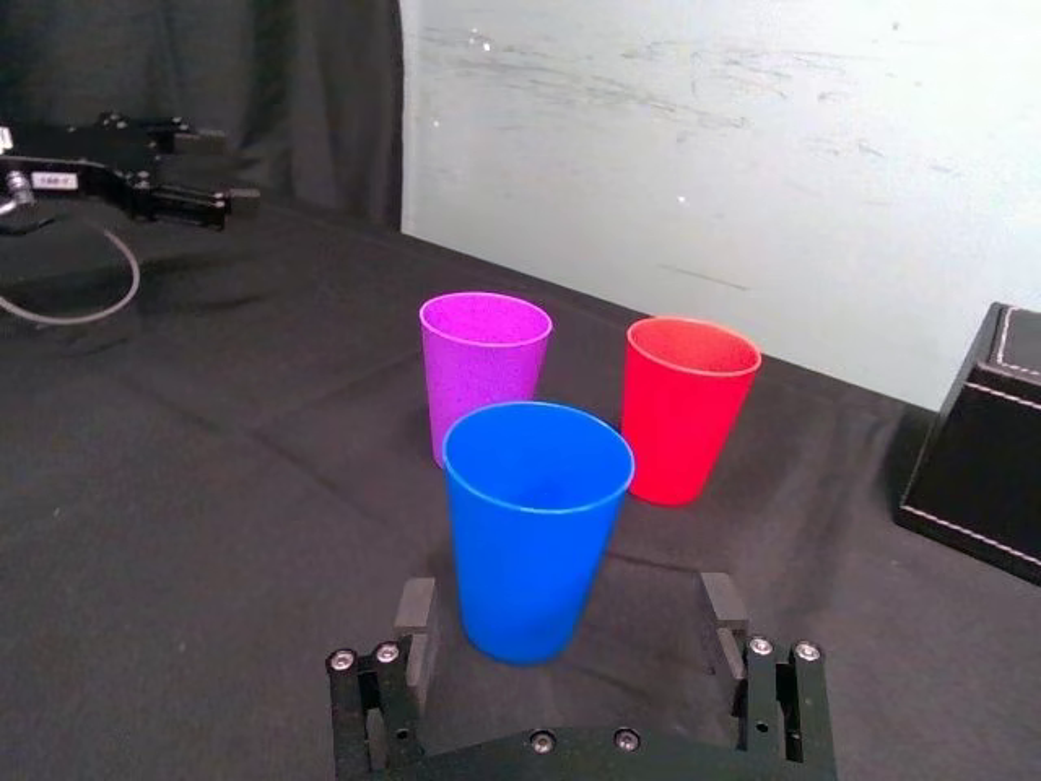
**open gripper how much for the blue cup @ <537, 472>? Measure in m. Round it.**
~0.05 m

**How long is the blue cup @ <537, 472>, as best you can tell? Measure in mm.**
~95 mm

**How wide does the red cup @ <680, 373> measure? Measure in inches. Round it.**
~2 in

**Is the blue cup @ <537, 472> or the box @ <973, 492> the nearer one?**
The blue cup

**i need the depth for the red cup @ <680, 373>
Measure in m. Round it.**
~0.28 m

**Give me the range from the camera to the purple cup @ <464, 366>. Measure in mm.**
~289 mm

